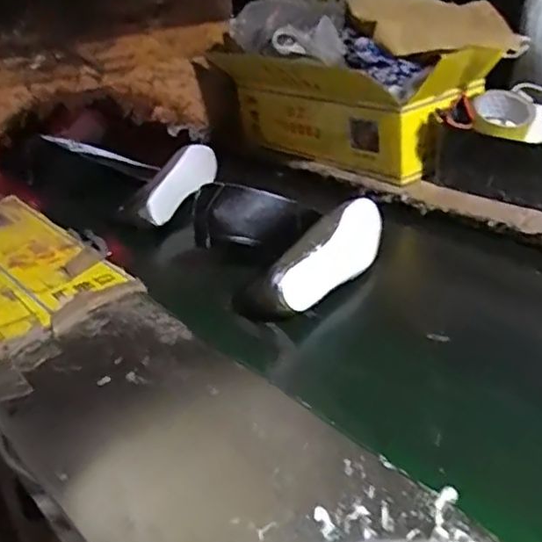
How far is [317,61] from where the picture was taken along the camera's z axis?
100.9 centimetres

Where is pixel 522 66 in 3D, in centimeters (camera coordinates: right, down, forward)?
(65.1, -53.1, 156.4)

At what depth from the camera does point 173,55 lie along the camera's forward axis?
1.18 m

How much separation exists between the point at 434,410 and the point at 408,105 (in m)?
0.54

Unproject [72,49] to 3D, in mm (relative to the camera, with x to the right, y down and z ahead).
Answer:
(-340, -379, 1040)

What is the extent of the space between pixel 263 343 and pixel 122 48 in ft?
2.25

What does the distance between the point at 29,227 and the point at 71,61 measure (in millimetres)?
302

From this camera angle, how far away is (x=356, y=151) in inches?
41.30

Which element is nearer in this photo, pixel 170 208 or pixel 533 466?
pixel 533 466

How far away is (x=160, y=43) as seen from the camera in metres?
1.15

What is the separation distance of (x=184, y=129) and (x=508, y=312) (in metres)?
0.75

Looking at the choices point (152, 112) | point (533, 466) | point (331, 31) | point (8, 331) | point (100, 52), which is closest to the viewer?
point (533, 466)

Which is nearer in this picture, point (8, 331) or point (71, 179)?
point (8, 331)

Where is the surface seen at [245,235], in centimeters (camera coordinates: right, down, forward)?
(-3.4, -4.7, 81.6)

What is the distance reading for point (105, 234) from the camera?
101.1 cm

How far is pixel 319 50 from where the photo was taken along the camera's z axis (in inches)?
38.58

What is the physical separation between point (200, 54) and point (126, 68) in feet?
0.53

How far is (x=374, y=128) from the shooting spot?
99.4 cm

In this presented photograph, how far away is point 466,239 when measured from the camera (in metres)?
0.88

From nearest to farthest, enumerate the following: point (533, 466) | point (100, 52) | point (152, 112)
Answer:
1. point (533, 466)
2. point (100, 52)
3. point (152, 112)

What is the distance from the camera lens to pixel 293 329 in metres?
0.73

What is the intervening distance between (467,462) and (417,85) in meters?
0.60

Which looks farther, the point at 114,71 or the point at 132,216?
the point at 114,71
